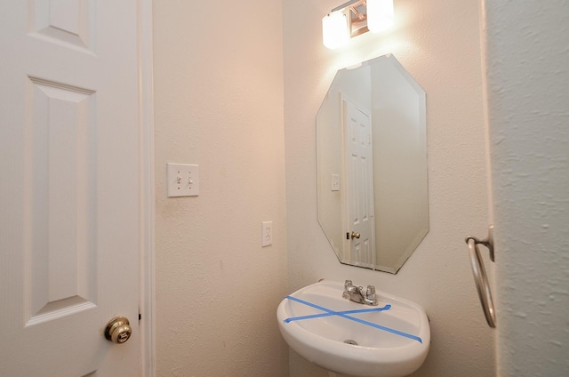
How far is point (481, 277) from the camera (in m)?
0.353
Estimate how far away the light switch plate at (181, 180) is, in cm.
86.3
